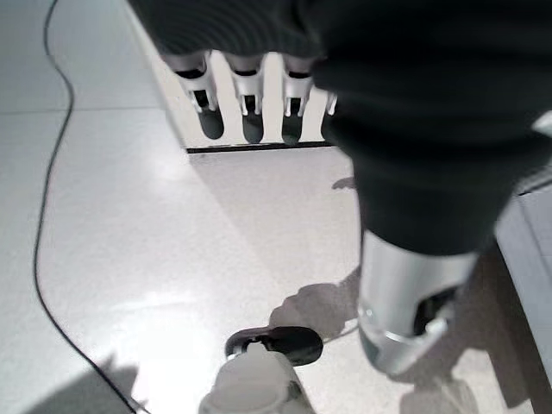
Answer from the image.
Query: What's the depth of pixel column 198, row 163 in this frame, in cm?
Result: Roughly 63.8 cm
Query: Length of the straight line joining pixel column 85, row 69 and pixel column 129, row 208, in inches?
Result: Roughly 17.6 in
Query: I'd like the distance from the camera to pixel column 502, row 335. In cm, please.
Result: Roughly 50.0 cm
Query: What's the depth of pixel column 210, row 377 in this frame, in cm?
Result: Roughly 48.3 cm
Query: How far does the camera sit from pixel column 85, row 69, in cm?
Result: Roughly 72.3 cm
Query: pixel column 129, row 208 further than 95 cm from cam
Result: No
